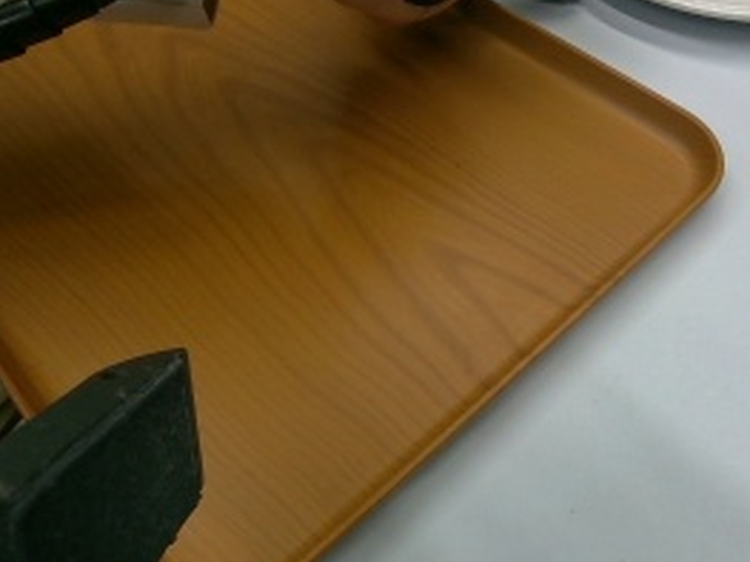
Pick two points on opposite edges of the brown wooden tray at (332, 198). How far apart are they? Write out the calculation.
Physical size ≈ 27.1 cm
Edges: (13, 390), (531, 25)
Size in pixels = √((531 - 13)² + (390 - 25)²) = 634 px
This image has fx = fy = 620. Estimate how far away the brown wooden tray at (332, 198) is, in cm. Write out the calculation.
Depth = focal length × physical size / size in pixels = 620 × 27.1 / 634 = 26.5 cm
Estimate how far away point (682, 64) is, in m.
0.30
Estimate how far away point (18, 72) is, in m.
0.30
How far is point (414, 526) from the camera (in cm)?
18.9
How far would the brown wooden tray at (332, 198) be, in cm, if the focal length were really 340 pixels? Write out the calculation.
Depth = focal length × physical size / size in pixels = 340 × 27.1 / 634 = 14.5 cm
